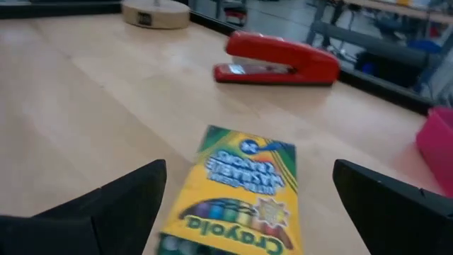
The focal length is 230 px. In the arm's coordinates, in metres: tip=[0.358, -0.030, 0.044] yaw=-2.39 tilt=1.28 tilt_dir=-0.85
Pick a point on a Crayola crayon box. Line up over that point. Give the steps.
Crayola crayon box: at (237, 190)
Spot straight below the gripper: (239, 209)
Offset right in the picture ≈ 0.000 m
Offset up in the picture ≈ 0.014 m
Picture right, in the arm's axes = (cos(yaw), sin(yaw)) = (cos(-2.39), sin(-2.39)) = (-0.731, -0.683)
Picture up, in the arm's axes = (-sin(yaw), cos(yaw)) = (0.683, -0.731)
Move = offset right × picture right + offset up × picture up = 0.000 × (-0.731, -0.683) + 0.014 × (0.683, -0.731) = (0.010, -0.010) m
New position = tip + move = (0.358, -0.030) + (0.010, -0.010) = (0.368, -0.040) m
Distance to move = √(0.010² + (-0.010)²) = 0.014 m
Lined up already (within 0.02 m)? 0.014 < 0.02, so yes
